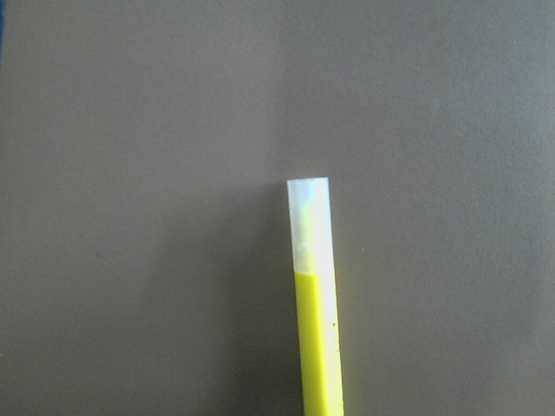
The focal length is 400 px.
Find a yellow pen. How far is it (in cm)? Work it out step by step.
Pixel: (309, 194)
Edge pixels: (296, 299), (335, 296)
Size in pixels = sqrt((335 - 296)^2 + (299 - 296)^2) = 39 px
Real size: about 1.5 cm
Depth = focal length * real size / size in pixels = 400 * 1.5 / 39 = 15.4 cm
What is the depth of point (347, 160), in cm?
15.8
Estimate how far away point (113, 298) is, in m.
0.163
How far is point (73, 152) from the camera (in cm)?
15.9
